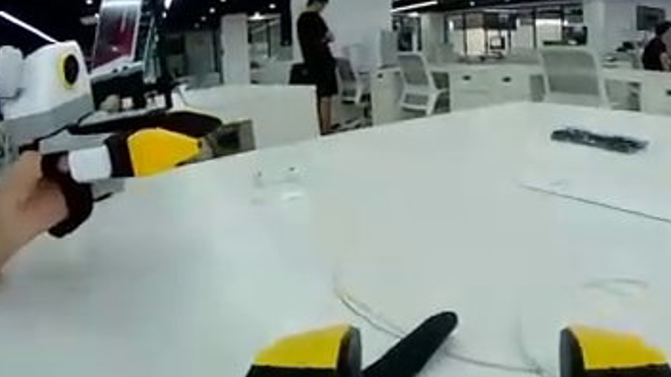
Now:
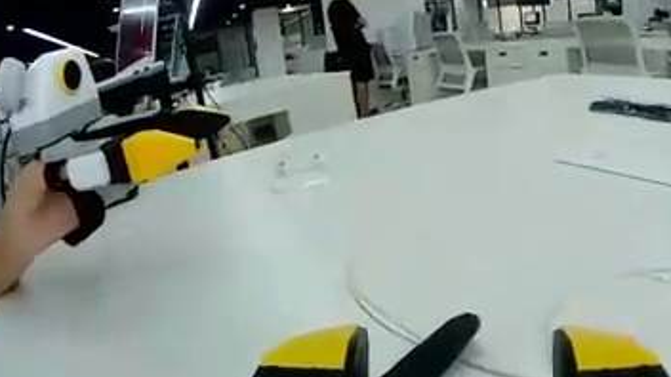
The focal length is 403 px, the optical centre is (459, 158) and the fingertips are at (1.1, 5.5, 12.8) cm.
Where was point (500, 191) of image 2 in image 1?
[468, 210]
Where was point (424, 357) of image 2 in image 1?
[406, 350]
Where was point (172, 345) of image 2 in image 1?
[161, 340]
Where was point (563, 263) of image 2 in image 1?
[526, 274]
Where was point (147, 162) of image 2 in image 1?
[150, 159]
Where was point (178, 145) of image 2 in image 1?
[181, 144]
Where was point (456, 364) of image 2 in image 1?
[436, 356]
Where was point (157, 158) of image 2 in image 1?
[159, 156]
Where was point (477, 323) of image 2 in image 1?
[455, 320]
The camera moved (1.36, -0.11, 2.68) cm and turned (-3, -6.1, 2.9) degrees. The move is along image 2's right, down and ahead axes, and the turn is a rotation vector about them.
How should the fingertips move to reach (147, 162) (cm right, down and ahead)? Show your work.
Match in image 1: (150, 159)
Lens distortion: significant, but it mostly cancels in the depth
Corrected for the turn = (150, 159) rotated by (3, 6.1, -2.9) degrees = (213, 152)
Disparity in x = 213 - 147 = 66 px
Pixels from centre = 213 - 459 = -246 px
Depth = (focal length * move right - pixels from centre * move ahead) / disparity = (403 * 1.36 - (-246) * 2.68) / 66 = (548.08 - (-659.28)) / 66 = 1207.36 / 66 = 18.3 cm
Right of the camera ≈ -18.2 cm
Down from the camera ≈ 0.2 cm
Offset = (right, down, depth) - fingertips = (-18.2, 0.2, 18.3) - (1.1, 5.5, 12.8) = (-19.3, -5.3, 5.5) cm
Between the fingers? no
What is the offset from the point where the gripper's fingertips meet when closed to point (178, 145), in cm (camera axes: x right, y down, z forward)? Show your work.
Match in image 1: (181, 144)
Lens distortion: significant, but it mostly cancels in the depth
Corrected for the turn = (181, 144) rotated by (3, 6.1, -2.9) degrees = (239, 137)
Disparity in x = 239 - 178 = 61 px
Pixels from centre = 239 - 459 = -220 px
Depth = (focal length * move right - pixels from centre * move ahead) / disparity = (403 * 1.36 - (-220) * 2.68) / 61 = (548.08 - (-589.6)) / 61 = 1137.68 / 61 = 18.7 cm
Right of the camera ≈ -15.9 cm
Down from the camera ≈ -0.7 cm
Offset = (right, down, depth) - fingertips = (-15.9, -0.7, 18.7) - (1.1, 5.5, 12.8) = (-17.0, -6.2, 5.9) cm
Between the fingers? no
